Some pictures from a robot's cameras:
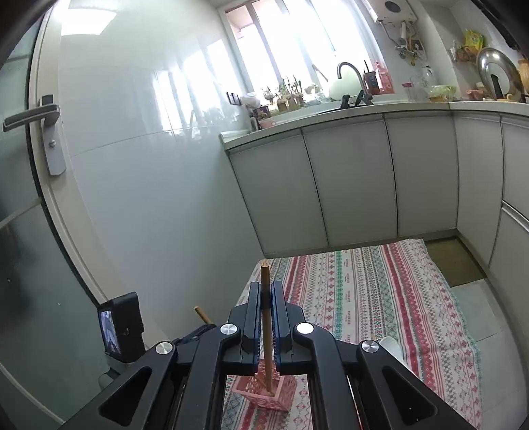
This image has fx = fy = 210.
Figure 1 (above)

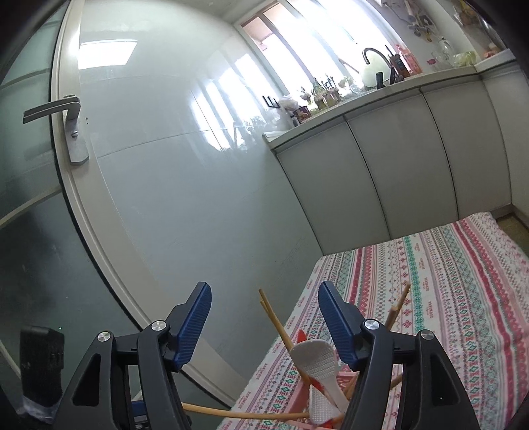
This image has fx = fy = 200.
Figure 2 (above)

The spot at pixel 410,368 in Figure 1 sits 24.0 centimetres from the camera.
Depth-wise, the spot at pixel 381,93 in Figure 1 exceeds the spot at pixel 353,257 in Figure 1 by 54.5 centimetres.
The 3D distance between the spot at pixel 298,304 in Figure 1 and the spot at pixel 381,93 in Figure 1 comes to 151.7 centimetres.
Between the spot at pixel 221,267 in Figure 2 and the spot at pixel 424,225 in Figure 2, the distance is 94.9 centimetres.
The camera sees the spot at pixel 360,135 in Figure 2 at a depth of 76.7 centimetres.
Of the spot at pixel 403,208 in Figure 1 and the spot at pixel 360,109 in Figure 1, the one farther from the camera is the spot at pixel 403,208 in Figure 1.
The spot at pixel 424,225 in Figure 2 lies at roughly 78.2 centimetres from the camera.
